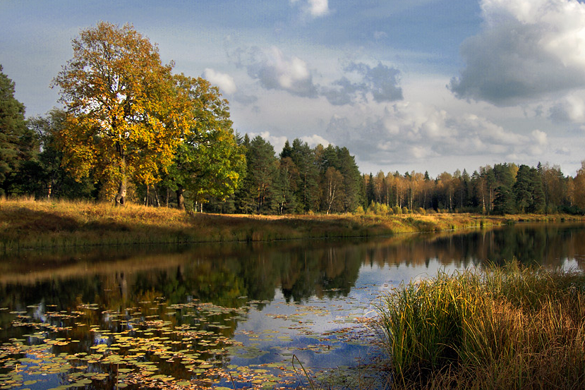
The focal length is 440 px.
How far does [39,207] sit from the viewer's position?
2947cm

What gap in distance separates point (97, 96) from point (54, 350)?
24684mm

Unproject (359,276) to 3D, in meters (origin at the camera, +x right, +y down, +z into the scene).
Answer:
(2.68, 3.22, 17.43)

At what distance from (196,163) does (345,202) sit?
149 feet

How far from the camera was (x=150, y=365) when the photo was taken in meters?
7.21

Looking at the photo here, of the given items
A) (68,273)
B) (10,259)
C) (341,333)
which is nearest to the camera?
(341,333)

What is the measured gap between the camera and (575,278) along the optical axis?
969 centimetres

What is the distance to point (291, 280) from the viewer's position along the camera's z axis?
54.4 feet

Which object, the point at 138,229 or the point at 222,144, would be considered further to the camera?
the point at 222,144

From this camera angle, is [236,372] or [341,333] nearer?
[236,372]

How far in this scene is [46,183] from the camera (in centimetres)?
4946

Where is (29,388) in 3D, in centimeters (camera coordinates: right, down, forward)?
(-367, 273, 648)

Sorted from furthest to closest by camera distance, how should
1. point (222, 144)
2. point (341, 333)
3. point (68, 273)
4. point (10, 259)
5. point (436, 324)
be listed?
point (222, 144)
point (10, 259)
point (68, 273)
point (341, 333)
point (436, 324)

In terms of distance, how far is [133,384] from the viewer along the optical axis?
644 centimetres

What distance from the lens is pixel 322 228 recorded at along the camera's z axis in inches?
1627

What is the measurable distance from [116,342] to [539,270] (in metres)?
9.24

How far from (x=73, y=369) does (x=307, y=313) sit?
18.0ft

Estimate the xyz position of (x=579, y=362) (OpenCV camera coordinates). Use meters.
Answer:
(3.09, 1.80, 4.59)

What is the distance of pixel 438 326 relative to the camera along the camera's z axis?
6.76 m

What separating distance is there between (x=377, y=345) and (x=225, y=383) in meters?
3.09

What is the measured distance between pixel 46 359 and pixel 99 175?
25440 millimetres

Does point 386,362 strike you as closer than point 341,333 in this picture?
Yes

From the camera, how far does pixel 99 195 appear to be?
4832 centimetres
